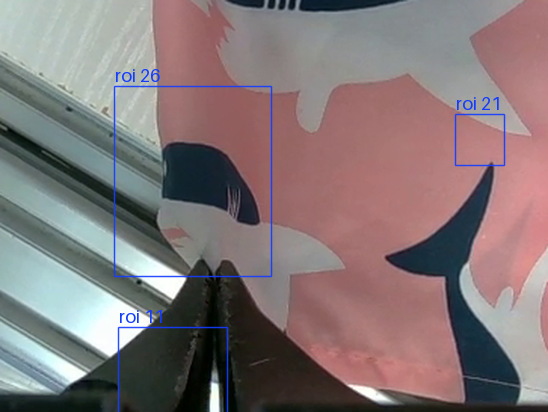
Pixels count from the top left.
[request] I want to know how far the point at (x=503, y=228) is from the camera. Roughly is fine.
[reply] 19 cm.
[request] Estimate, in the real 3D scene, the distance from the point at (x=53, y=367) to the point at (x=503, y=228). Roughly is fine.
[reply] 16 cm.
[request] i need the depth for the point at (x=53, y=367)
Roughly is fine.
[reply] 20 cm.
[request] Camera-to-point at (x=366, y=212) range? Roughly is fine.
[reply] 19 cm.
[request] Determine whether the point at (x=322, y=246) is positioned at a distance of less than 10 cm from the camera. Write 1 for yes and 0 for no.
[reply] 0
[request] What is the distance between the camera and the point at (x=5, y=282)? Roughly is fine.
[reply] 20 cm.
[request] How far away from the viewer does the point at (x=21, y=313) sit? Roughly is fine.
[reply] 20 cm.
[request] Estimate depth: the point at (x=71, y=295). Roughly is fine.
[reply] 20 cm.
